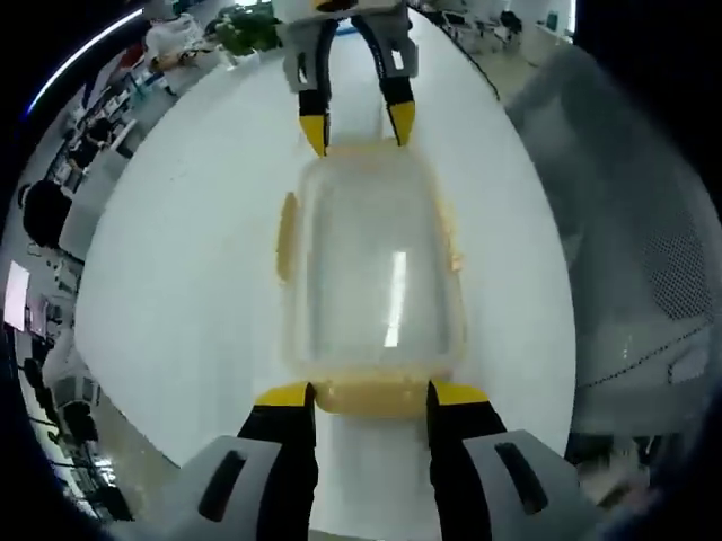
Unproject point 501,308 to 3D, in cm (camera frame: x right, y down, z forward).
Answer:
(10.6, 3.0, 16.9)

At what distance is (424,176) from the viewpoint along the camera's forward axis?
0.206m

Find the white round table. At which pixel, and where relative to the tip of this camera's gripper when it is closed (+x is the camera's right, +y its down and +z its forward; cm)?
[169, 259], offset (-26.8, -6.6, 11.8)

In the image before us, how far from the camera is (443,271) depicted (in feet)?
0.581

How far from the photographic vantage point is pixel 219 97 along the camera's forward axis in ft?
1.438

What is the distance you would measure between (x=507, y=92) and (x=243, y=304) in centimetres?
45.4

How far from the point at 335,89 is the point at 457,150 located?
0.249m

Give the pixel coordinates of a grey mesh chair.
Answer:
(632, 225)

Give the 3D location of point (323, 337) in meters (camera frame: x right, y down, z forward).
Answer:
(-0.034, 0.050, 0.173)

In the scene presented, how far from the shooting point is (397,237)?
190 millimetres

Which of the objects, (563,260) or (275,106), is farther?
(275,106)

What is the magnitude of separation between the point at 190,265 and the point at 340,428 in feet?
0.804

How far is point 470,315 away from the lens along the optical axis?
17.1 cm

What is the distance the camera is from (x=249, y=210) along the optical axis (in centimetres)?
23.9

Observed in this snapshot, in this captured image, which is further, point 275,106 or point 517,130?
point 275,106

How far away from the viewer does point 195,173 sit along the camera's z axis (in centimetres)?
29.8

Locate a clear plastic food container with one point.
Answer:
(371, 265)

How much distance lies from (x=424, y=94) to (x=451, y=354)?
0.350 meters

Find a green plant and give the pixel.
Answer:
(243, 28)

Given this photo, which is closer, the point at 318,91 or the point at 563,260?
the point at 318,91

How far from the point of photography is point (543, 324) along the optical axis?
0.157 meters
